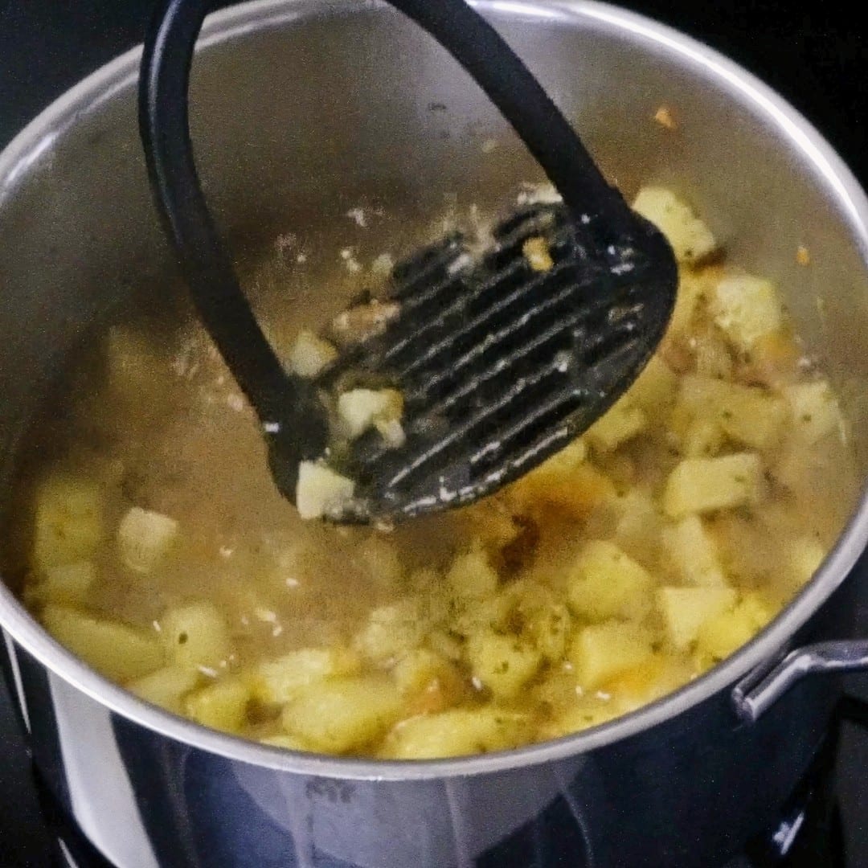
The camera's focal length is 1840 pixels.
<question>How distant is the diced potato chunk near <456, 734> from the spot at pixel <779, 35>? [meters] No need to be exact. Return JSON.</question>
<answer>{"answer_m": 0.23}</answer>
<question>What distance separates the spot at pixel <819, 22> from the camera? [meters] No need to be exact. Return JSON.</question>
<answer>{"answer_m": 0.52}</answer>
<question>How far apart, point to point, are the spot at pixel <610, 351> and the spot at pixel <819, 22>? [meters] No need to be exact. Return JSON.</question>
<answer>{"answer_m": 0.12}</answer>
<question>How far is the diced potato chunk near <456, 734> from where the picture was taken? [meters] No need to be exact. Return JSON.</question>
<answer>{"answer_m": 0.43}</answer>
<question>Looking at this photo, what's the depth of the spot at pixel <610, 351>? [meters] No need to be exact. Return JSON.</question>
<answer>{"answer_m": 0.49}</answer>
